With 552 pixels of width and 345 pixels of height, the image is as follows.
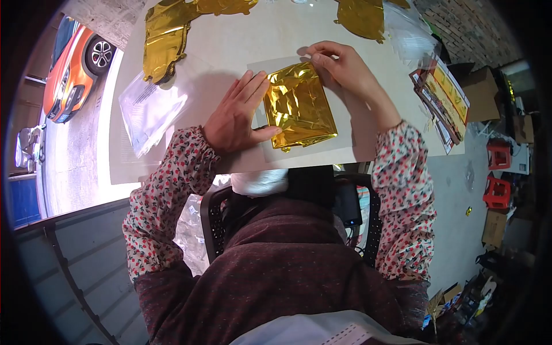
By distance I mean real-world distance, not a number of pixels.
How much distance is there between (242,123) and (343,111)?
7.06 inches

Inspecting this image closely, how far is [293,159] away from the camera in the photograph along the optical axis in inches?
11.85

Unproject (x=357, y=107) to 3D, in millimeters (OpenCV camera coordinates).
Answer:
(145, -120, 291)

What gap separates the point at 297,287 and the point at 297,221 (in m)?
0.162

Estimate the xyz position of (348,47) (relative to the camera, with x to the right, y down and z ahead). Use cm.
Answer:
(10.9, -19.4, 21.1)

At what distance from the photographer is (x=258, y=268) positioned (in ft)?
0.789

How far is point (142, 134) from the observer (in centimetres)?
29.4

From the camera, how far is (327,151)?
30.0 cm

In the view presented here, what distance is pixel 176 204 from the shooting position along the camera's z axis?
25.4cm

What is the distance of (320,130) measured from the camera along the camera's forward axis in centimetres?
28.3

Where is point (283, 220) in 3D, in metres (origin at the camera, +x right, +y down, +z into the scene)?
(0.010, 0.106, 0.371)

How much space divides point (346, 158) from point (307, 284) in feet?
0.728

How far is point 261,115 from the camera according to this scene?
0.296 metres

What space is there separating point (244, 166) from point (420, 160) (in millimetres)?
296

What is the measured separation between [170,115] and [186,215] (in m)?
1.082

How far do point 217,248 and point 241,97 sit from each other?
0.416 metres

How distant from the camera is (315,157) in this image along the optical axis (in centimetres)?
30.2

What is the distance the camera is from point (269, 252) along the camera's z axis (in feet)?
0.883
